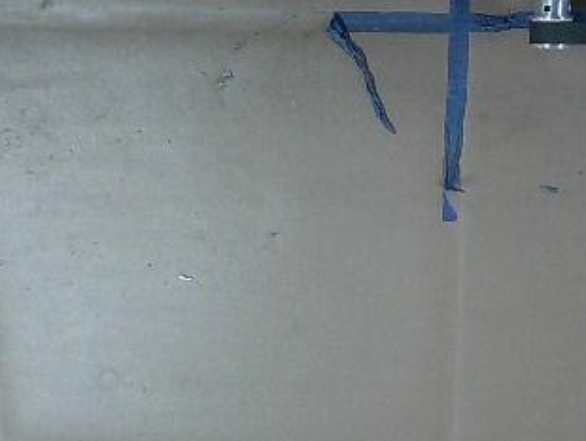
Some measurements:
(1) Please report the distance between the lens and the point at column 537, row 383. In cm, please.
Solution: around 46.5 centimetres
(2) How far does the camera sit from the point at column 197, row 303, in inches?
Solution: around 18.8 inches
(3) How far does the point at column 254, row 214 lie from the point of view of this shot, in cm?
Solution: around 46.2 centimetres
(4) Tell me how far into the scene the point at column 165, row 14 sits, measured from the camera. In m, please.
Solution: around 0.443 metres
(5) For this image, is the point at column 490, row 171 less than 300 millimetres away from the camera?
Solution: no
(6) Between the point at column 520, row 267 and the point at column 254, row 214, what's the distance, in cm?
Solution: around 14.3 centimetres
